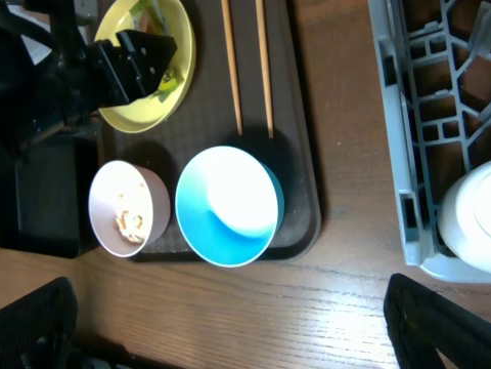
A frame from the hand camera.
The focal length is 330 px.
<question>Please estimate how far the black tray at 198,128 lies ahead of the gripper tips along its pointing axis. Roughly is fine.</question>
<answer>Around 32 centimetres forward.</answer>
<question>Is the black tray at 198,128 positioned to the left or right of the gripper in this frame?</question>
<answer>From what I can see, left.</answer>
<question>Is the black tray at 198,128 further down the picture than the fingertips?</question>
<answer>No.</answer>
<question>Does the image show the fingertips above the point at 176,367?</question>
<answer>Yes.</answer>
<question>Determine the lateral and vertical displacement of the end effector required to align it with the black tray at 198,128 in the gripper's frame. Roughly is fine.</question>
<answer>Move 3 centimetres left and 4 centimetres down.</answer>
